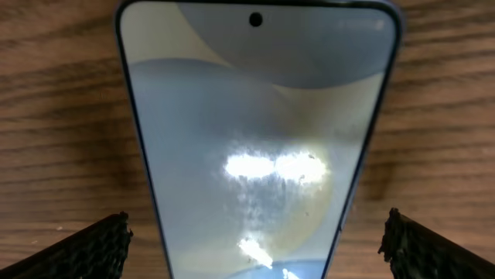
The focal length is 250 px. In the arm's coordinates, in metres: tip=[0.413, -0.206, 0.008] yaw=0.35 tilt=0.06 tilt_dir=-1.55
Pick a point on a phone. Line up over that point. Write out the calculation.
Phone: at (255, 139)
Going straight down, the gripper lands at: (246, 220)
Error right in the picture ~ 0.003 m
Error up in the picture ~ 0.036 m
Picture right, in the arm's axes = (cos(yaw), sin(yaw)) = (cos(0.35), sin(0.35)) = (0.939, 0.343)
Picture up, in the arm's axes = (-sin(yaw), cos(yaw)) = (-0.343, 0.939)
Move = error right * picture right + error up * picture up = 0.003 * (0.939, 0.343) + 0.036 * (-0.343, 0.939) = (-0.010, 0.035) m
New position = tip + move = (0.413, -0.206) + (-0.010, 0.035) = (0.403, -0.171) m
Length of the move = sqrt((-0.010)**2 + 0.035**2) = 0.036 m
Lined up before moving (within 0.02 m)? 0.036 >= 0.02, so no
